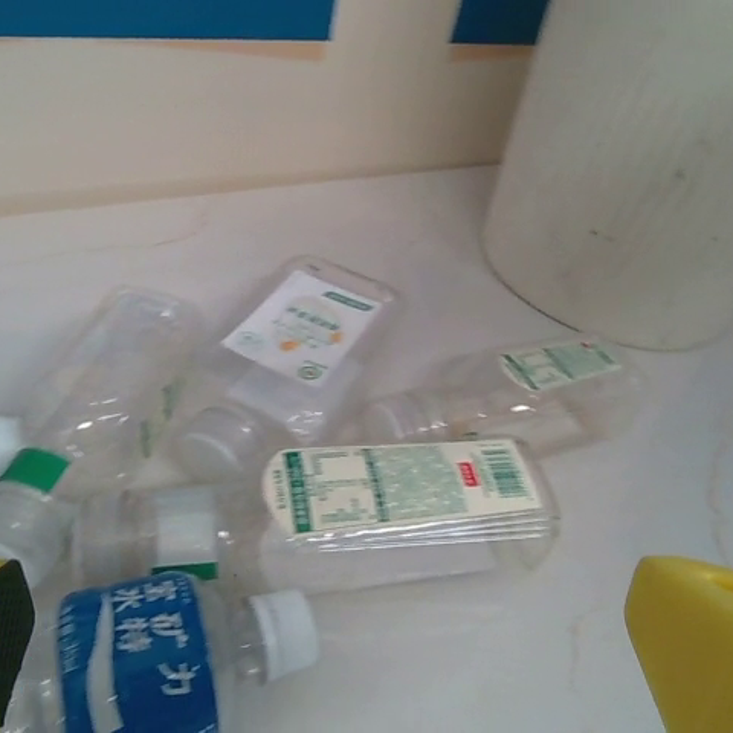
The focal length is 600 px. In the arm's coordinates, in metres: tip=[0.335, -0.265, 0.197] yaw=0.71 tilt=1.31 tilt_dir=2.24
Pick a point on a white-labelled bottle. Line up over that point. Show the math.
White-labelled bottle: pixel (293, 344)
Where the gripper would land: below the image
Error right in the image ≈ 0.003 m
Error up in the image ≈ 0.209 m
Image right, in the arm's axes = (cos(yaw), sin(yaw)) = (cos(0.71), sin(0.71)) = (0.758, 0.652)
Image up, in the arm's axes = (-sin(yaw), cos(yaw)) = (-0.652, 0.758)
Move = error right * image right + error up * image up = 0.003 * (0.758, 0.652) + 0.209 * (-0.652, 0.758) = (-0.134, 0.160) m
Target = tip + move = (0.335, -0.265) + (-0.134, 0.160) = (0.201, -0.105) m
Length of the move = sqrt((-0.134)^2 + 0.160^2) = 0.209 m
Lined up to begin with (within 0.02 m)? 0.209 >= 0.02, so no
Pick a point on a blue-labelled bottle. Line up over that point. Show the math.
Blue-labelled bottle: pixel (148, 672)
Where the gripper would land: below the image
Error right in the image ≈ -0.038 m
Error up in the image ≈ 0.031 m
Image right, in the arm's axes = (cos(yaw), sin(yaw)) = (cos(0.71), sin(0.71)) = (0.758, 0.652)
Image up, in the arm's axes = (-sin(yaw), cos(yaw)) = (-0.652, 0.758)
Move = error right * image right + error up * image up = -0.038 * (0.758, 0.652) + 0.031 * (-0.652, 0.758) = (-0.049, -0.001) m
Target = tip + move = (0.335, -0.265) + (-0.049, -0.001) = (0.286, -0.266) m
Length of the move = sqrt((-0.049)^2 + (-0.001)^2) = 0.049 m
Lined up to begin with (within 0.02 m)? 0.049 >= 0.02, so no
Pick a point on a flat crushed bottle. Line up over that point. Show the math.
Flat crushed bottle: pixel (408, 497)
Where the gripper would land: below the image
Error right in the image ≈ 0.053 m
Error up in the image ≈ 0.106 m
Image right, in the arm's axes = (cos(yaw), sin(yaw)) = (cos(0.71), sin(0.71)) = (0.758, 0.652)
Image up, in the arm's axes = (-sin(yaw), cos(yaw)) = (-0.652, 0.758)
Move = error right * image right + error up * image up = 0.053 * (0.758, 0.652) + 0.106 * (-0.652, 0.758) = (-0.029, 0.115) m
Target = tip + move = (0.335, -0.265) + (-0.029, 0.115) = (0.306, -0.150) m
Length of the move = sqrt((-0.029)^2 + 0.115^2) = 0.119 m
Lined up to begin with (within 0.02 m)? 0.119 >= 0.02, so no
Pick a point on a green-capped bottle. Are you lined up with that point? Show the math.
Green-capped bottle: pixel (34, 489)
Where the gripper would land: below the image
Error right in the image ≈ -0.100 m
Error up in the image ≈ 0.104 m
Image right, in the arm's axes = (cos(yaw), sin(yaw)) = (cos(0.71), sin(0.71)) = (0.758, 0.652)
Image up, in the arm's axes = (-sin(yaw), cos(yaw)) = (-0.652, 0.758)
Move = error right * image right + error up * image up = -0.100 * (0.758, 0.652) + 0.104 * (-0.652, 0.758) = (-0.144, 0.014) m
Target = tip + move = (0.335, -0.265) + (-0.144, 0.014) = (0.191, -0.251) m
Length of the move = sqrt((-0.144)^2 + 0.014^2) = 0.145 m
Lined up (within 0.02 m)? 0.145 >= 0.02, so no
